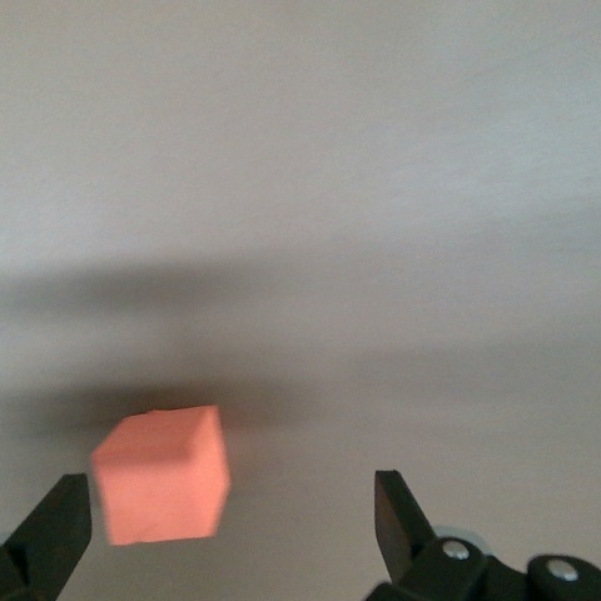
In this image, the depth of the orange block is roughly 25.0 cm.
Measured sideways from the fingers, the position of the orange block is 4.3 cm to the left.
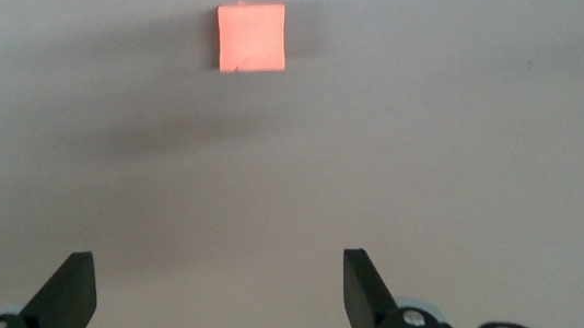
In this image, the depth of the orange block is roughly 40.9 cm.
Measured sideways from the fingers, the position of the orange block is 1.6 cm to the right.
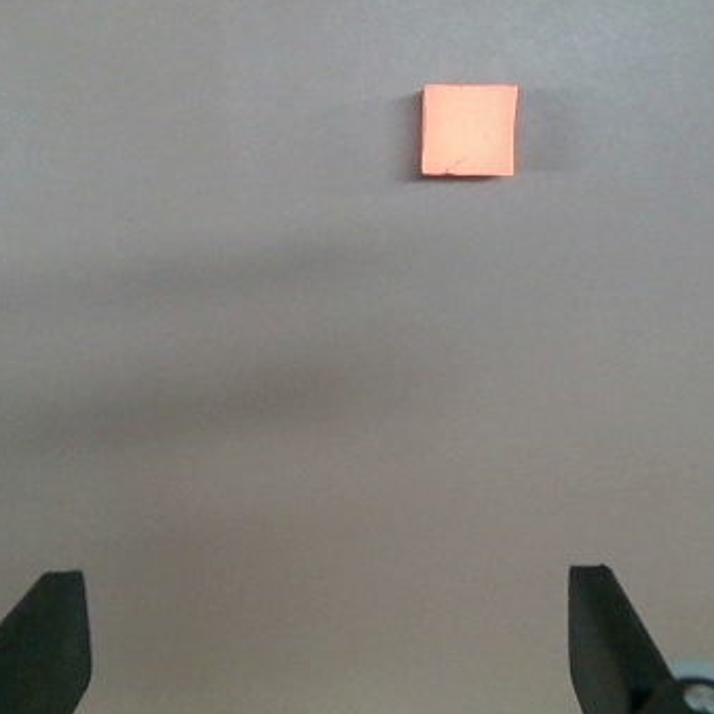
In this image, the depth of the orange block is roughly 56.9 cm.
Measured sideways from the fingers, the position of the orange block is 7.5 cm to the right.
